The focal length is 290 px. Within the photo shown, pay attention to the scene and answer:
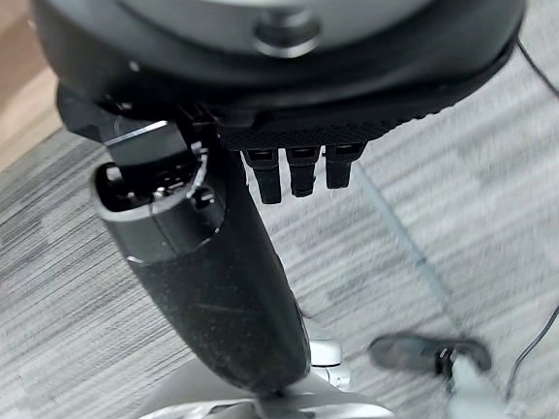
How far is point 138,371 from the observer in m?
0.604

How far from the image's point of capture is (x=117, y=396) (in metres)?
0.607

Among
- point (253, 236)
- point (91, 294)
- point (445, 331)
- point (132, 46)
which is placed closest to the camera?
point (132, 46)

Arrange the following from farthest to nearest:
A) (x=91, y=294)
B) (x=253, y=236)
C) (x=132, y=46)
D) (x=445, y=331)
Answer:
(x=91, y=294)
(x=445, y=331)
(x=253, y=236)
(x=132, y=46)

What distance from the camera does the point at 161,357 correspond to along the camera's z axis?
0.594 m

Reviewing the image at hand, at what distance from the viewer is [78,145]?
2.377 feet

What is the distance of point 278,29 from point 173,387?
12.0 cm

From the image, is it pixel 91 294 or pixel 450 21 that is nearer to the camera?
pixel 450 21

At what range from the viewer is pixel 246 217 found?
0.220 ft

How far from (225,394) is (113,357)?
687mm

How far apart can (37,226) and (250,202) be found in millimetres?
902

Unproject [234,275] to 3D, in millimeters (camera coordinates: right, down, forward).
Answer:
(-10, 15, 65)

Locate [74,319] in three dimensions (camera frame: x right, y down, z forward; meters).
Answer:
(-0.483, 0.260, 0.665)

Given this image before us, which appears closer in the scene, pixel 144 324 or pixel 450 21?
pixel 450 21

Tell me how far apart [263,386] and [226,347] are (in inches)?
0.80

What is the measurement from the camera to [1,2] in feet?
1.961

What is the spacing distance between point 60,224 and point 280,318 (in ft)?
2.738

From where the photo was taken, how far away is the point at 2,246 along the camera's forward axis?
0.756m

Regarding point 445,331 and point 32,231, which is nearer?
point 445,331

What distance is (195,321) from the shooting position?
6.6 centimetres

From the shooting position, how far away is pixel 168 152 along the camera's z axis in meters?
0.056

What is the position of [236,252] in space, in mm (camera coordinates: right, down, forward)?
(-10, 10, 64)

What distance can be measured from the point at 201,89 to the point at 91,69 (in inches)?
0.65
